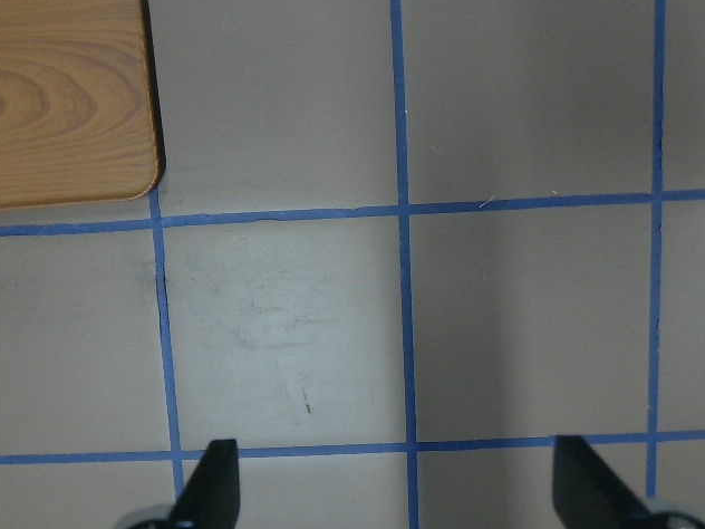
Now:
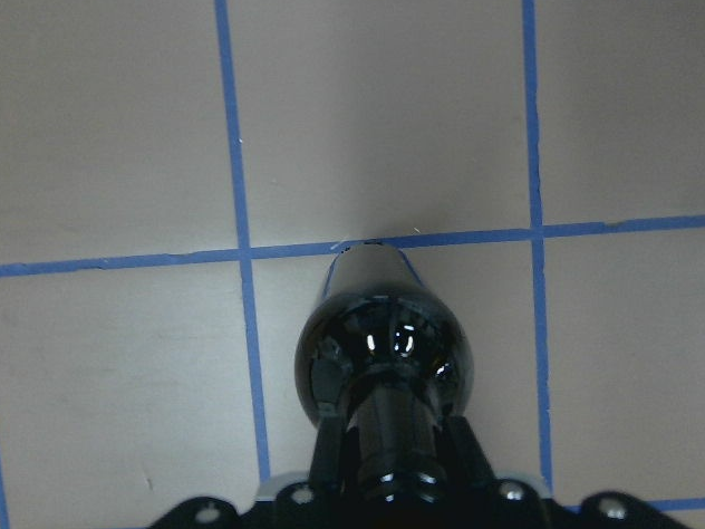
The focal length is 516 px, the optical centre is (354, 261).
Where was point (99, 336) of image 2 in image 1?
[272, 279]
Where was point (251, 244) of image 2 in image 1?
[410, 202]
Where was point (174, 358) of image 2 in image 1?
[337, 300]
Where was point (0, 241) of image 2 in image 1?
[187, 194]
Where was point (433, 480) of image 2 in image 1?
moved
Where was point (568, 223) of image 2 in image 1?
[684, 190]
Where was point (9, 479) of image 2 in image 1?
[183, 404]
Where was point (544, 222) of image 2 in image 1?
[664, 188]
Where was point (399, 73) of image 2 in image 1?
[547, 56]
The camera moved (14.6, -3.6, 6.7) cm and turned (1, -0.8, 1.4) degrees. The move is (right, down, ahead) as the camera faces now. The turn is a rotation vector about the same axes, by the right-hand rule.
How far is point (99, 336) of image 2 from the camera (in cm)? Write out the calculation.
Match in image 1: (272, 279)
Lens distortion: small
With the camera's turn undone = (272, 279) rotated by (-1, 0.8, -1.4) degrees = (280, 290)
Shift in x = 280 − 99 = 181 px
Pixels from centre = 280 − 354 = -74 px
Depth = (focal length × move right − pixels from centre × move ahead) ÷ shift = (516 × 14.6 − (-74) × 6.7) ÷ 181 = (7533.6 − (-495.8)) ÷ 181 = 8029.4 ÷ 181 = 44.4 cm
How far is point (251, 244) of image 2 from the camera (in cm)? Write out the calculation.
Match in image 1: (410, 202)
Lens distortion: small
With the camera's turn undone = (410, 202) rotated by (-1, 0.8, -1.4) degrees = (416, 210)
Shift in x = 416 − 251 = 165 px
Pixels from centre = 416 − 354 = 62 px
Depth = (focal length × move right − pixels from centre × move ahead) ÷ shift = (516 × 14.6 − 62 × 6.7) ÷ 165 = (7533.6 − 415.4) ÷ 165 = 7118.2 ÷ 165 = 43.1 cm
